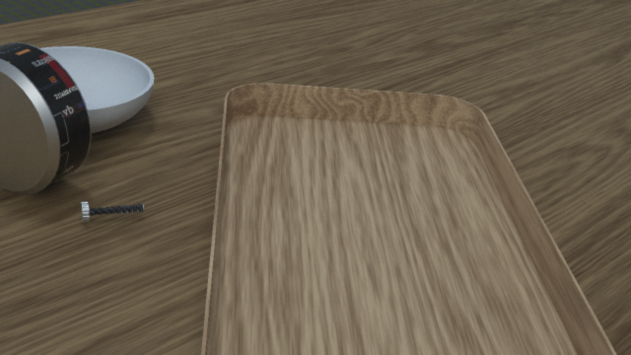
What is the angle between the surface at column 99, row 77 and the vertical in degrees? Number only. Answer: 46
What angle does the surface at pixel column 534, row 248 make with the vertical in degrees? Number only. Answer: 0
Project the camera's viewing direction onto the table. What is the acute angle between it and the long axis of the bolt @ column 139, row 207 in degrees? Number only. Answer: 69
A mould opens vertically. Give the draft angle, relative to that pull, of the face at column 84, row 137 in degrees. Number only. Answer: 3
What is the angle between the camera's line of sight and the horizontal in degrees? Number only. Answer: 29
